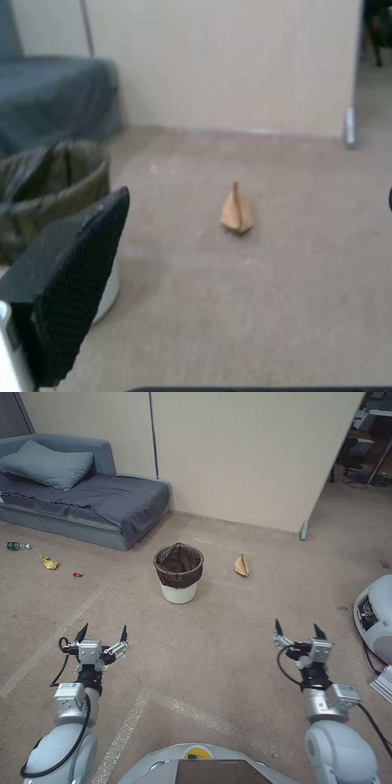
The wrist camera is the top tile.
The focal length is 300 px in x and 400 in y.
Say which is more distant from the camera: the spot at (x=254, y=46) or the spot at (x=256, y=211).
spot at (x=254, y=46)
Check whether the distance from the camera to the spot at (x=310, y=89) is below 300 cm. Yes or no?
Yes
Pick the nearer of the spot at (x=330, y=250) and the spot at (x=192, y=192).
spot at (x=330, y=250)
